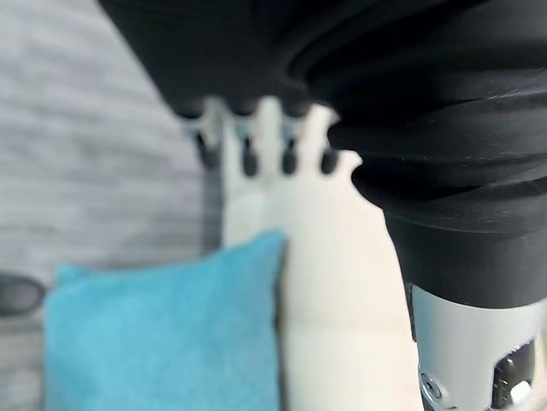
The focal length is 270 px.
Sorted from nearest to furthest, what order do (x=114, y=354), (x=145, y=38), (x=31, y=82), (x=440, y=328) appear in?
(x=145, y=38), (x=440, y=328), (x=114, y=354), (x=31, y=82)

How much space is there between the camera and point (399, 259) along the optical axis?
0.094 metres

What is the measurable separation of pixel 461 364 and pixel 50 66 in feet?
2.366

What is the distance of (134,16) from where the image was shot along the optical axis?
61mm

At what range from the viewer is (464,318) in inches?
3.24

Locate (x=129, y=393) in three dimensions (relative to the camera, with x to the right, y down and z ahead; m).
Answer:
(-0.186, 0.214, 0.332)

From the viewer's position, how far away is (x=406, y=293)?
101mm

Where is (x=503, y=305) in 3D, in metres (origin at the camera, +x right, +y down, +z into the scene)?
(0.066, 0.025, 0.079)

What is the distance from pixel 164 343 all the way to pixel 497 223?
39.0cm

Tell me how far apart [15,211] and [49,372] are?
0.820 feet

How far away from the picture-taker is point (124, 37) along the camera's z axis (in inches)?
2.63

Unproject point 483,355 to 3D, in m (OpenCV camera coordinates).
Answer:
(0.072, 0.048, 0.095)

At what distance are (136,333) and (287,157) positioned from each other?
337mm

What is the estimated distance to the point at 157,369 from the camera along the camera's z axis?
342 mm

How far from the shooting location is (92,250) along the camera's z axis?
463 mm

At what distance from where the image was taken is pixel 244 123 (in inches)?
4.90

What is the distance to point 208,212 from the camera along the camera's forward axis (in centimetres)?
59.2

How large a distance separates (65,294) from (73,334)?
0.201ft

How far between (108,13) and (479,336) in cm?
13.2

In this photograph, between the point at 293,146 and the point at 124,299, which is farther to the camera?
the point at 124,299

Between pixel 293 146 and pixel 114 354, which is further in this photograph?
pixel 114 354

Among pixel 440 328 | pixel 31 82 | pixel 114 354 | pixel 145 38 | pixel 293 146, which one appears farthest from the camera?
pixel 31 82

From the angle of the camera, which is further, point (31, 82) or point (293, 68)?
point (31, 82)
